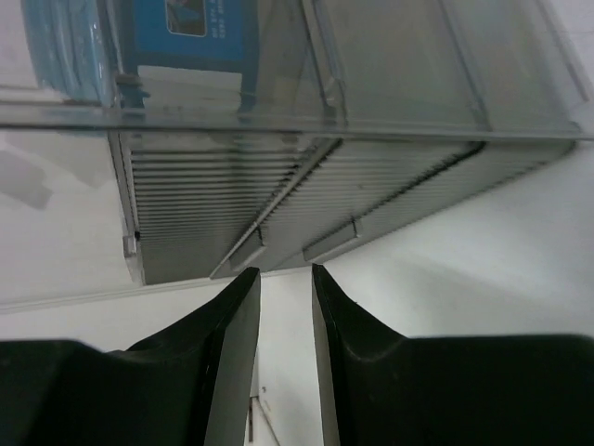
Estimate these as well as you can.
Operator: What's the camera depth reading for the surface at (283, 81), in meters?
Robot: 0.084
Operator: please estimate depth for the surface at (482, 196)
In meters, please.
Robot: 0.179
Operator: How far from the camera would you say the surface at (354, 163) is, in meters?
Robot: 0.110
Operator: the surface at (267, 57) further than 0.2 m from cam
Robot: no
Operator: What is the distance between the camera and the surface at (393, 234), in meters?
Robot: 0.246
